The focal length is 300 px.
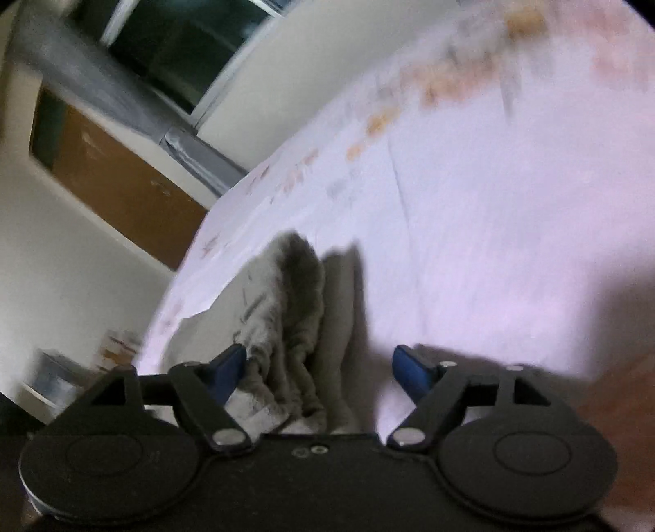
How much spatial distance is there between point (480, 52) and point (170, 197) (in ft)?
6.896

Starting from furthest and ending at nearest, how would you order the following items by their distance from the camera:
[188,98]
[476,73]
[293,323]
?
[188,98]
[476,73]
[293,323]

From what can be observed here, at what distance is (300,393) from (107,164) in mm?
2415

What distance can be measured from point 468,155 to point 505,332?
6.23 inches

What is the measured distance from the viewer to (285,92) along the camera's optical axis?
1357 mm

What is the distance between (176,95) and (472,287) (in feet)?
6.488

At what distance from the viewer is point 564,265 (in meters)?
0.114

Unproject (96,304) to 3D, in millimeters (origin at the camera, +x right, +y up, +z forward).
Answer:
(-1774, -193, 1906)

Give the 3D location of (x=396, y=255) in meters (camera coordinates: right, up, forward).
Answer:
(0.054, 0.018, 0.219)

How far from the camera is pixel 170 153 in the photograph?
1475mm

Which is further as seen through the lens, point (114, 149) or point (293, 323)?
point (114, 149)

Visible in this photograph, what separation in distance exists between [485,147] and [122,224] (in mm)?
2704

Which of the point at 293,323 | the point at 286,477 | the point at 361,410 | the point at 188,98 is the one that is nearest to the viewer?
the point at 286,477

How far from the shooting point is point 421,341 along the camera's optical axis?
0.161 meters

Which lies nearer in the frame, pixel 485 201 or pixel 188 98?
pixel 485 201

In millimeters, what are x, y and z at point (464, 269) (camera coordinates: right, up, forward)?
(83, 6, 164)

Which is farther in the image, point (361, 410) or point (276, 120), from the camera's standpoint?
point (276, 120)

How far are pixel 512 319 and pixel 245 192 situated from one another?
3.225ft

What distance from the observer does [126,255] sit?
2.261m

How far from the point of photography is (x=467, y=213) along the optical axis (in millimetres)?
185

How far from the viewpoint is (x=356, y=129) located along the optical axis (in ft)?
1.556

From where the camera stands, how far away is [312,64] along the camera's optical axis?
4.039 ft

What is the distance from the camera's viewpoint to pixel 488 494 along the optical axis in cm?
3.7
